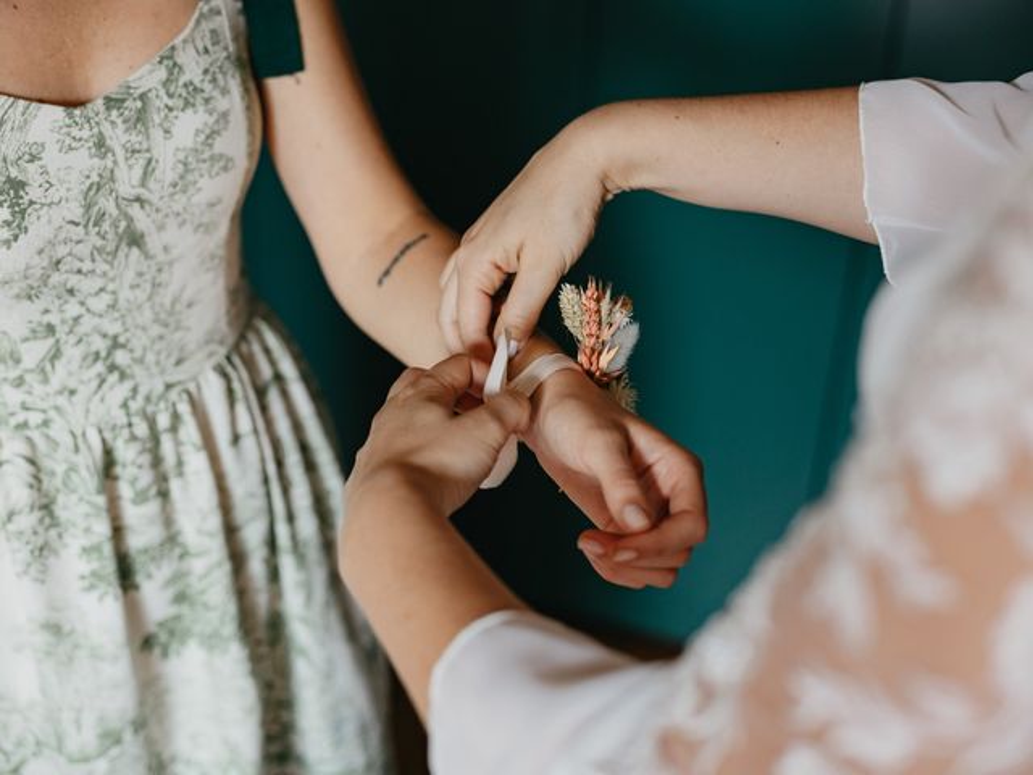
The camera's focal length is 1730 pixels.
1. Depth to the dried flower corsage at pixel 602,336, please.
[A] 0.534 metres
[B] 1.710 metres
[C] 0.955 metres
C
